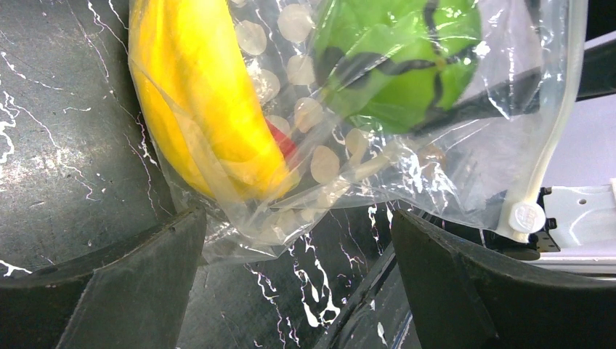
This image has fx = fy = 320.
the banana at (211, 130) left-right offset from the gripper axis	Left by 4.6 cm
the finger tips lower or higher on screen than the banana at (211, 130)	Lower
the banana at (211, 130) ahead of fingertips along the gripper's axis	4.3 cm
